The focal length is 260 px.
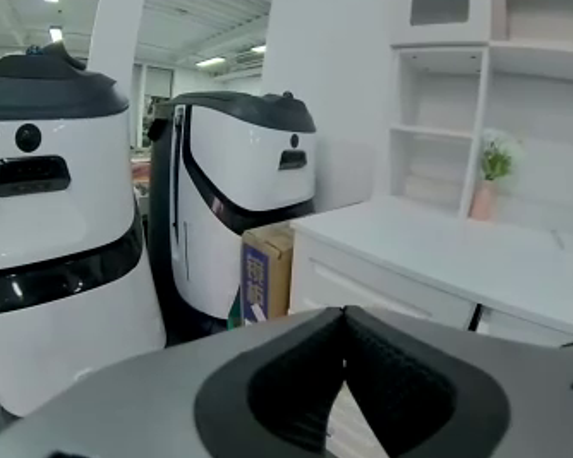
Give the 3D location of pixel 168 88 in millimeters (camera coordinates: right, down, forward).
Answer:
(-2444, -2680, 4622)

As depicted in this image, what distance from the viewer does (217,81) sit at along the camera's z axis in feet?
15.921

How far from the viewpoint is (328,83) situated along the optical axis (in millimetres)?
1076

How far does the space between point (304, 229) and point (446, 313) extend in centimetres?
32.8

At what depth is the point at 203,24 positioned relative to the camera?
10.420ft

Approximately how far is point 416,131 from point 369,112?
374 millimetres

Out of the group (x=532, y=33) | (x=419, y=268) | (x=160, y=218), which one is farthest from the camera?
(x=160, y=218)

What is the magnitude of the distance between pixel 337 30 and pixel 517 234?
3.718 feet

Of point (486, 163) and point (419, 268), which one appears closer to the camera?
point (419, 268)

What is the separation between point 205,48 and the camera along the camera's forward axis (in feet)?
12.720

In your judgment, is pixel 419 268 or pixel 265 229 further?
pixel 265 229

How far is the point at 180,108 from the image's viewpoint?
34.69 inches

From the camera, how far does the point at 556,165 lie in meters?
0.514

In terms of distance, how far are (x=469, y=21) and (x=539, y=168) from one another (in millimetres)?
516

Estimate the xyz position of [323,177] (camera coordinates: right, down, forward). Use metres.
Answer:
(0.175, -0.250, 1.230)

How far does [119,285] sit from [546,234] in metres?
1.192

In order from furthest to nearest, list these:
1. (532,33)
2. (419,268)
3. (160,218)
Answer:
(160,218)
(532,33)
(419,268)

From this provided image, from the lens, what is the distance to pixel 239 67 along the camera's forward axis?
442.8 centimetres

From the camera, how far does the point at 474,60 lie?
51.4 cm

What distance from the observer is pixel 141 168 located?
2.911m

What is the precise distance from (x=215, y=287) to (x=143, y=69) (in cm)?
516.8

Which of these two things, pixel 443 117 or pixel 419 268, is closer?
pixel 419 268

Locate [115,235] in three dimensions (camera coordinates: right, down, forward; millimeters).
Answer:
(-422, 27, 613)
